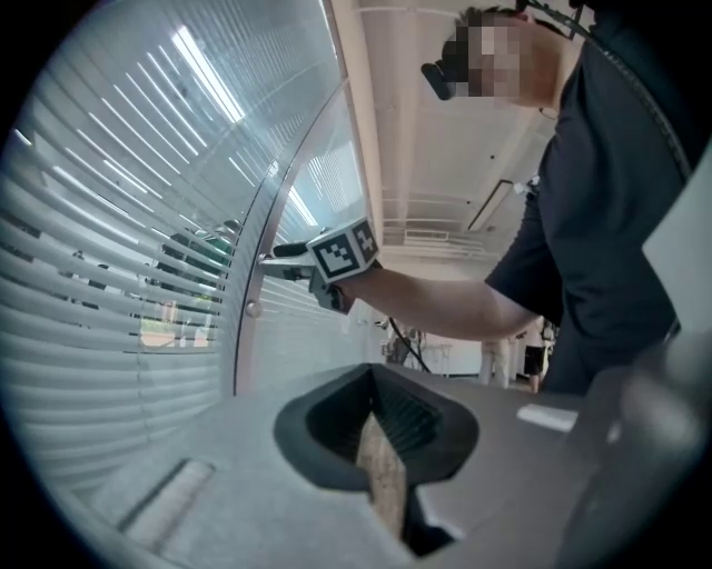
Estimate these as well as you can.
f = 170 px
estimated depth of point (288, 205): 1.3 ft.
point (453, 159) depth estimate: 6.4 ft.
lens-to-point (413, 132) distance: 5.6 ft.
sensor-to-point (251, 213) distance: 0.9 ft.
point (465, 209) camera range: 9.2 ft.
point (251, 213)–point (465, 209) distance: 11.9 ft.
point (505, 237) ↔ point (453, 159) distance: 7.6 ft.
